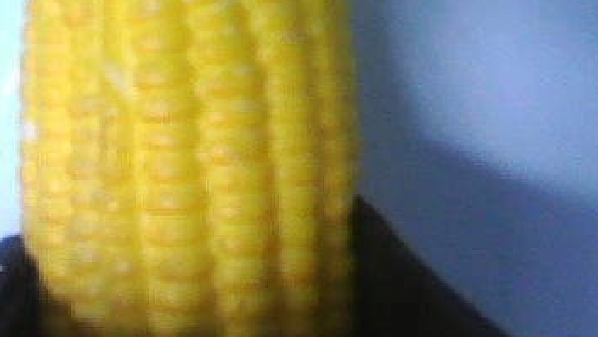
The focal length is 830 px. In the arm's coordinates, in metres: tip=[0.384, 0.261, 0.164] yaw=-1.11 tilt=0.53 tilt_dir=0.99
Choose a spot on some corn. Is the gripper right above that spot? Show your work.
Corn: at (189, 148)
Spot straight below the gripper: (203, 295)
Offset right in the picture ≈ 0.002 m
Offset up in the picture ≈ 0.020 m
Picture right, in the arm's axes = (cos(yaw), sin(yaw)) = (cos(-1.11), sin(-1.11)) = (0.445, -0.896)
Picture up, in the arm's axes = (-sin(yaw), cos(yaw)) = (0.896, 0.445)
Move = offset right × picture right + offset up × picture up = 0.002 × (0.445, -0.896) + 0.020 × (0.896, 0.445) = (0.019, 0.007) m
Goal = tip + move = (0.384, 0.261) + (0.019, 0.007) = (0.403, 0.268) m
Length of the move = √(0.019² + 0.007²) = 0.02025 m
Lined up (within 0.02 m)? 0.02025 ≥ 0.02, so no
